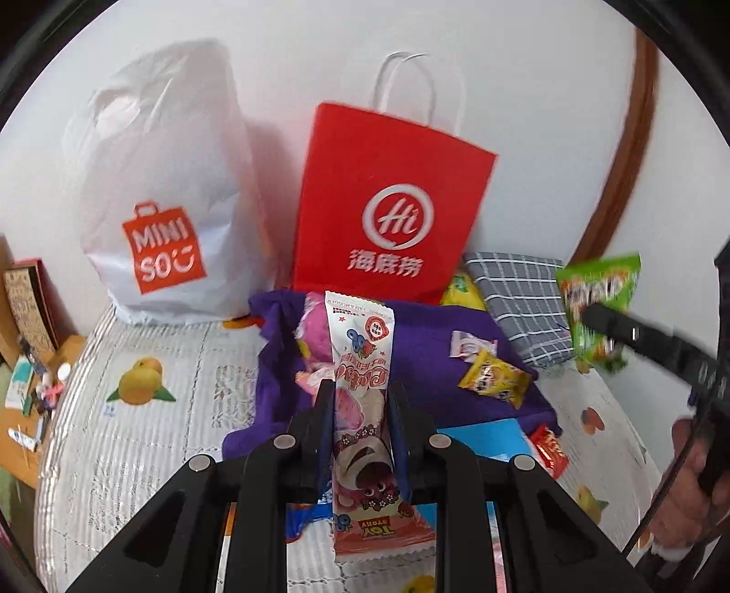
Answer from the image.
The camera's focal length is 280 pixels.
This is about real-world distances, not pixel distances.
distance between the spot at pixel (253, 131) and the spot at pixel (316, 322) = 10.7 in
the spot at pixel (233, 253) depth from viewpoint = 10.6 in
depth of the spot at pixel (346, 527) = 3.4 in
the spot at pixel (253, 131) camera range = 11.6 in
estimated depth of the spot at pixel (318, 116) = 8.9 in
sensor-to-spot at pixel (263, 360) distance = 9.5 in
